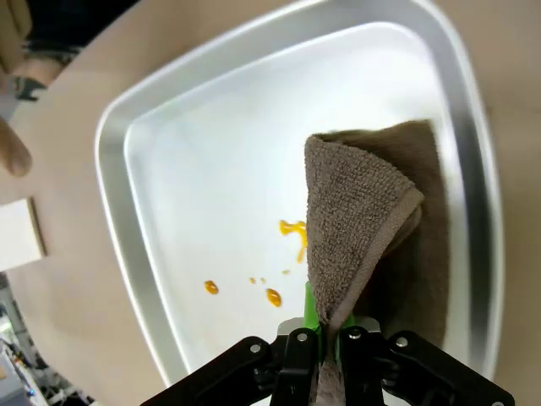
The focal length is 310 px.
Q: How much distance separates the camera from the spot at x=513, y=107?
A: about 12.2 centimeters
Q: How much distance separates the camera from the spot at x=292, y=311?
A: about 21.5 centimeters
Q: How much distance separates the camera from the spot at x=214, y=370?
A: about 9.0 centimeters
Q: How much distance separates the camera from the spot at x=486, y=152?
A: about 12.9 centimeters
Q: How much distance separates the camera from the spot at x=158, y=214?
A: about 25.9 centimeters
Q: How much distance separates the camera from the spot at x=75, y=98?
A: about 29.3 centimeters
